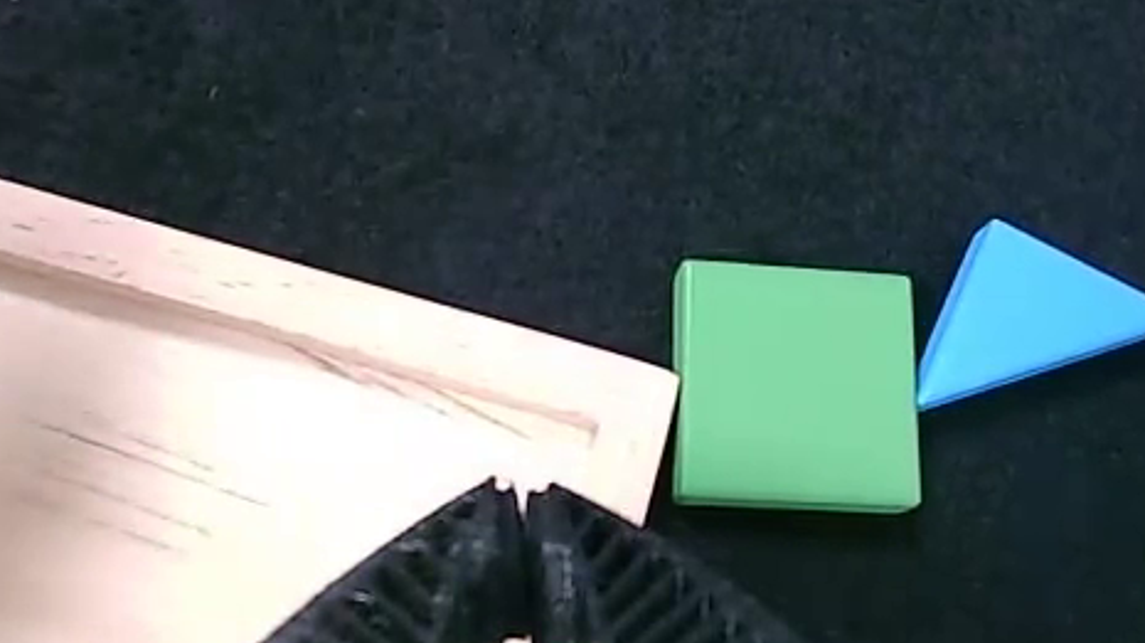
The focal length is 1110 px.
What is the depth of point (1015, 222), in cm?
18.5
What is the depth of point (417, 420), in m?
0.163
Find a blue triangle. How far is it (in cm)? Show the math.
Position in the image: (1037, 316)
Edges: (1009, 225), (1054, 368)
Apparent size = √((1054 − 1009)² + (368 − 225)²) = 150 px
Actual size ≈ 2.3 cm
Distance = focal length × actual size / apparent size = 1110 × 2.3 / 150 = 17.0 cm
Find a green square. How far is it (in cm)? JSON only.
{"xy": [796, 388], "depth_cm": 16.4}
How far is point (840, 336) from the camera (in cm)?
16.7
